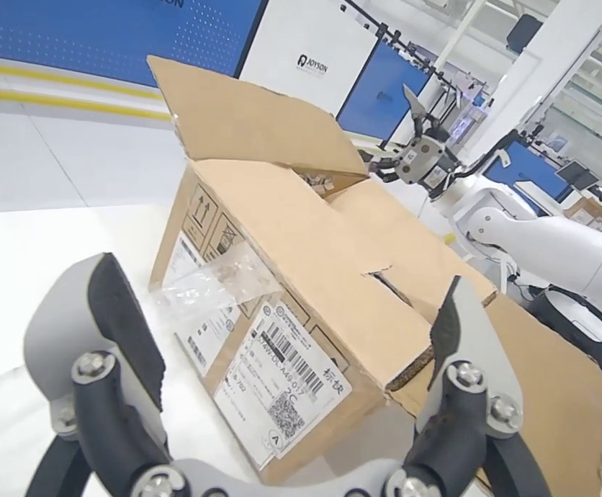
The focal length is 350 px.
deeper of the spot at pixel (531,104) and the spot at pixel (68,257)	The spot at pixel (531,104).
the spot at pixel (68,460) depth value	3 inches.
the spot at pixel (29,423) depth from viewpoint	9 inches.
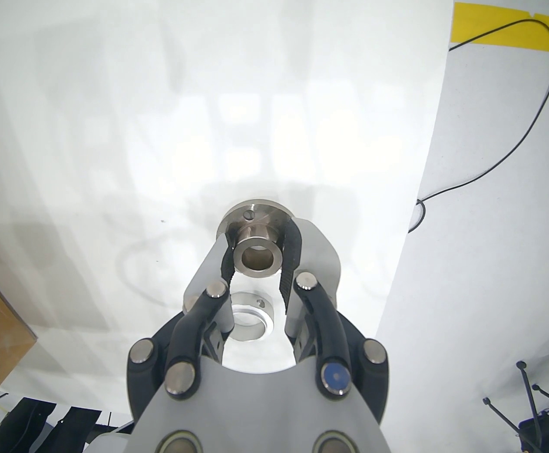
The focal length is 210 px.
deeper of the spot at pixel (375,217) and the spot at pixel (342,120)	The spot at pixel (375,217).
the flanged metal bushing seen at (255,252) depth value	5 inches.
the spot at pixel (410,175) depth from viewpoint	5 inches.
